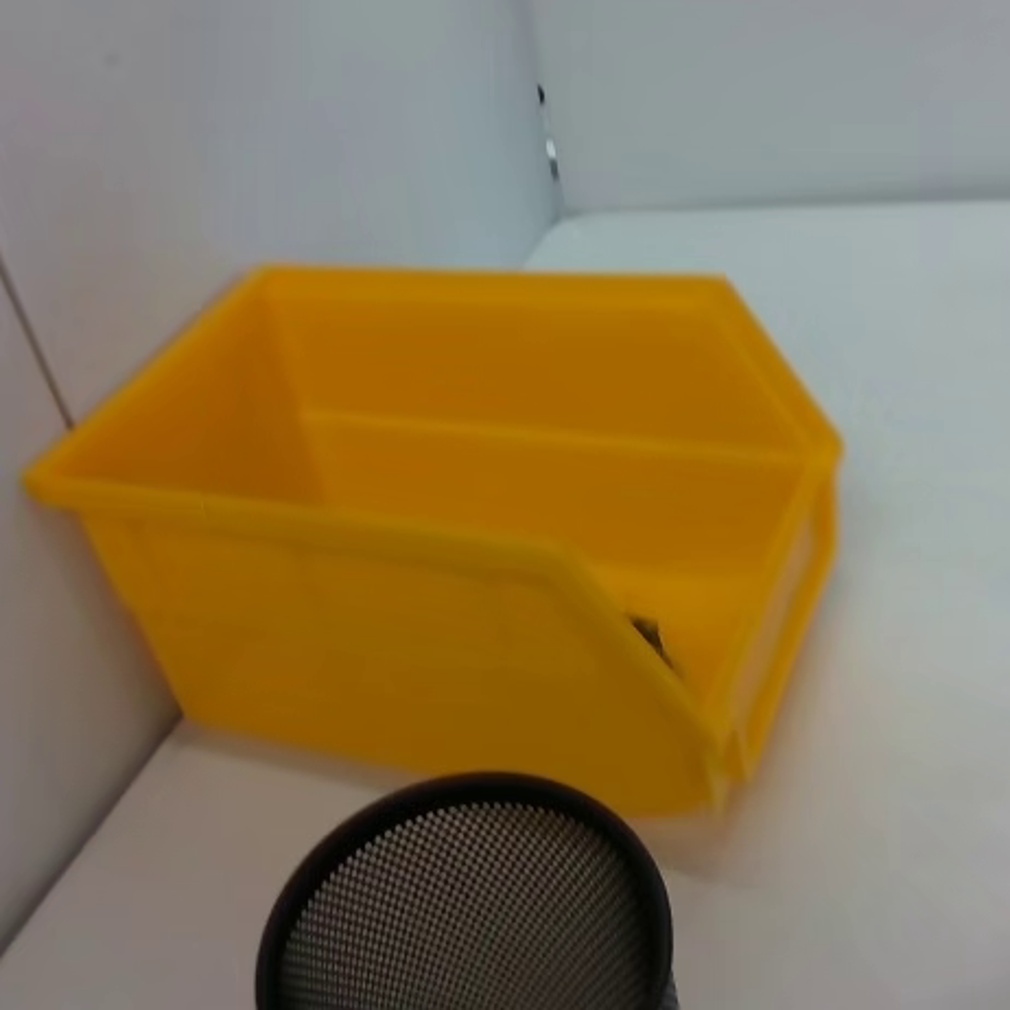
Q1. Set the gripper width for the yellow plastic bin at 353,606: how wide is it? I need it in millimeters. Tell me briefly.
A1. The yellow plastic bin at 353,606 measures 169 millimeters across.

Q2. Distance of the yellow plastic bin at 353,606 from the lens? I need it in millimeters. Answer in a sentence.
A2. Seen from the camera, the yellow plastic bin at 353,606 lies at a depth of 387 millimeters.

